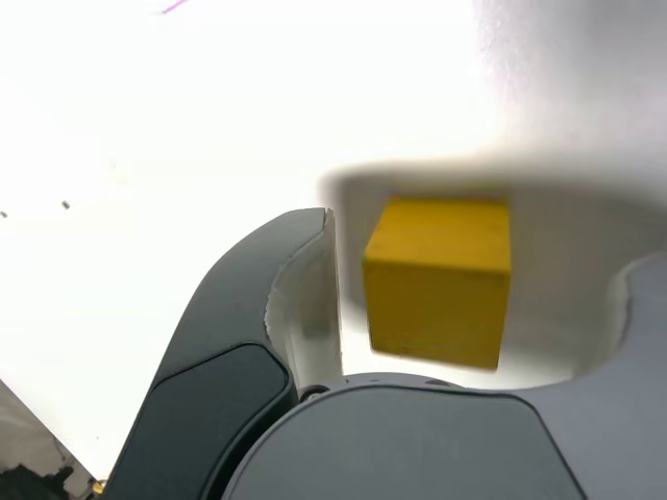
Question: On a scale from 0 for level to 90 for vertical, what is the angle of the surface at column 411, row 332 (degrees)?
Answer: 1°.

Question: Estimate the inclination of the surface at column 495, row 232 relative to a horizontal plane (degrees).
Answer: 88°.

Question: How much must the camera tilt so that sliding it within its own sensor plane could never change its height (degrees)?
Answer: 39°.

